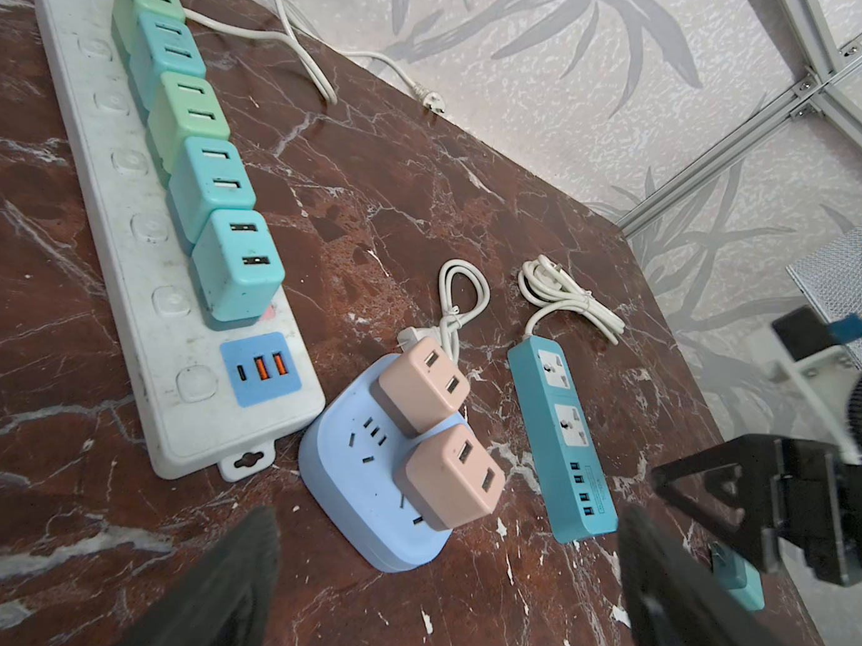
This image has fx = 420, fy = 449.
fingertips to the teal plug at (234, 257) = 153 millimetres.
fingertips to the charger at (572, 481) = 273 millimetres.
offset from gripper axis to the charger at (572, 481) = 101 millimetres right / 187 millimetres down.
